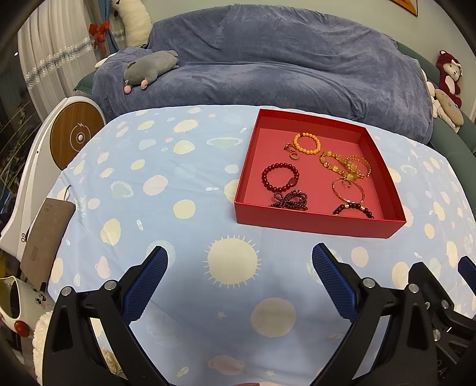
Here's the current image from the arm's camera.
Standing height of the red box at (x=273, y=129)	50 mm
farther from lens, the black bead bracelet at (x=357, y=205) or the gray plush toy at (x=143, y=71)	the gray plush toy
